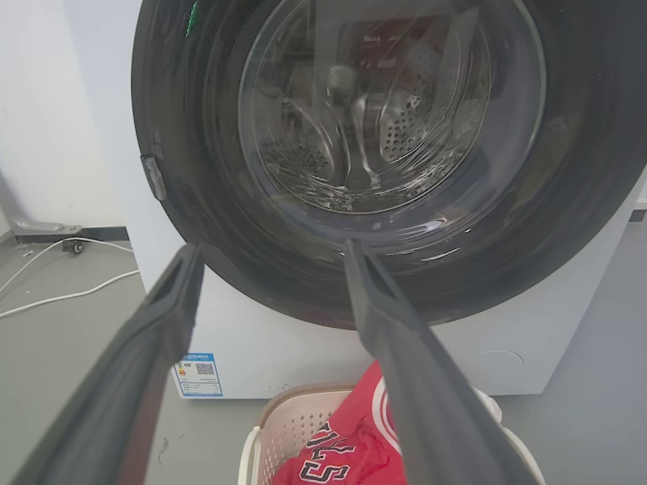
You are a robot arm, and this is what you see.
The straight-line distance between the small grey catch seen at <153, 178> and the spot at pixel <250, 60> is 6.0in.
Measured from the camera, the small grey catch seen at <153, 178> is 13.5in away.
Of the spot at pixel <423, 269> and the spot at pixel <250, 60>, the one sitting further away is the spot at pixel <423, 269>.
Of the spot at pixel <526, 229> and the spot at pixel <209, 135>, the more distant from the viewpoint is the spot at pixel <526, 229>.
